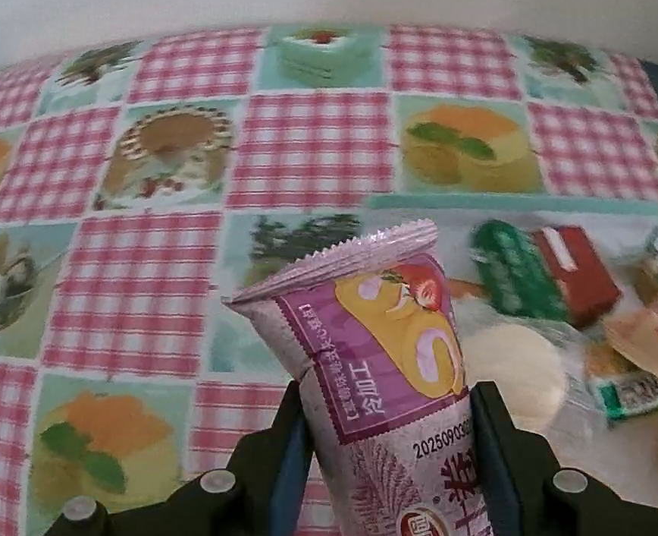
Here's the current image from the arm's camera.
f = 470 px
Quick one: pixel (618, 272) nearer the lens than pixel (200, 167)? Write 1 for yes and 0 for no. 1
Quick one: pixel (455, 102) nearer the lens than pixel (220, 497)? Write 1 for yes and 0 for no. 0
how far away is pixel (349, 204) from the camera in this shot
No need to be exact. About 319 mm.
What distance is pixel (530, 107) from the camera at? No need to be exact. Maybe 364 mm.
Please tell me the depth of pixel (72, 225) as seen from the camera. No need to be exact. Pixel (72, 225) sits about 326 mm away.
